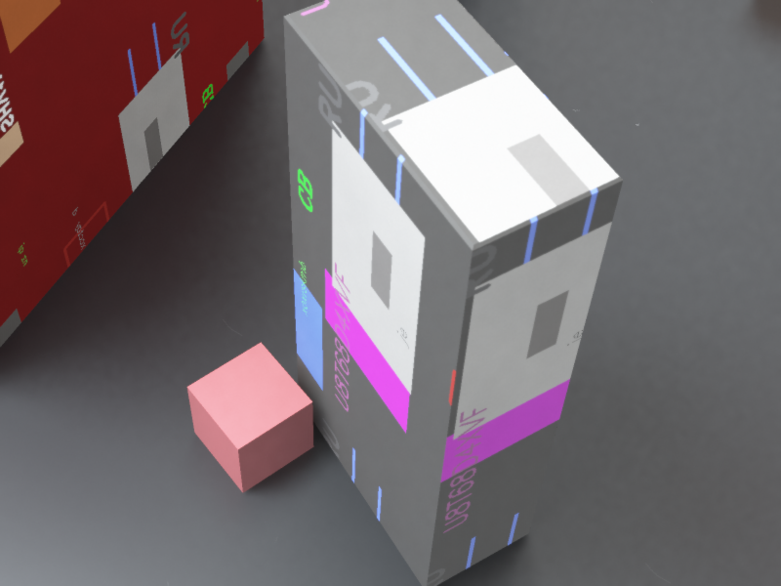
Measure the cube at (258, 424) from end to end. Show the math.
True span ≈ 4.0 cm
Edges: (221, 367), (284, 464)
Span in the image = sqrt((284 - 221)^2 + (464 - 367)^2) = 116 px
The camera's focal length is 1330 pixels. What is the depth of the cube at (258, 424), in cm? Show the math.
Depth = focal length * true span / span in the image = 1330 * 4.0 / 116 = 45.9 cm
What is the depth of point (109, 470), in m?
0.451
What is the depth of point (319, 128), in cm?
33.6
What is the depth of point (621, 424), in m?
0.469
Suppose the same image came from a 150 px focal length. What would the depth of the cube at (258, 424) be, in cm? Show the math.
Depth = focal length * true span / span in the image = 150 * 4.0 / 116 = 5.2 cm
